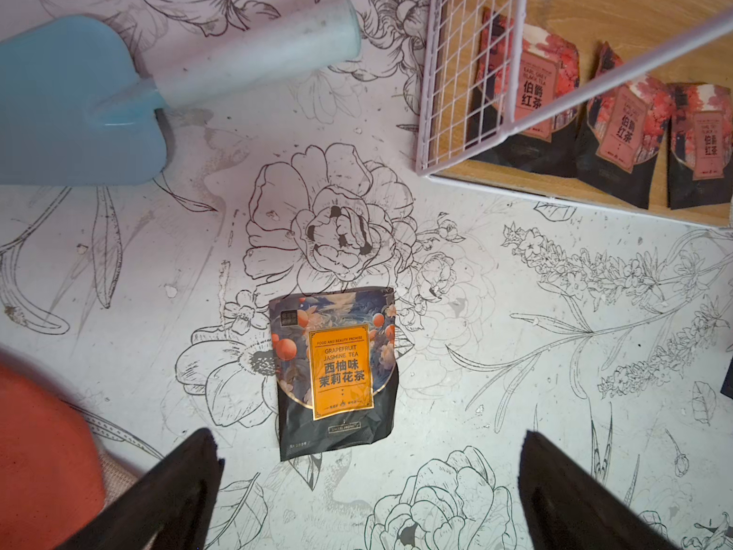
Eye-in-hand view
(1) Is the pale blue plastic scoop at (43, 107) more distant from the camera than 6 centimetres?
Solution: yes
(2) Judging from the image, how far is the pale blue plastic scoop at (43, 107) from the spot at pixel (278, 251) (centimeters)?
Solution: 12.1
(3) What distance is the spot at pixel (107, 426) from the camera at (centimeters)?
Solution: 17.2
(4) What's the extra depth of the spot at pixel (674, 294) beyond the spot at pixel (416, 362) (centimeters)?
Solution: 6.1
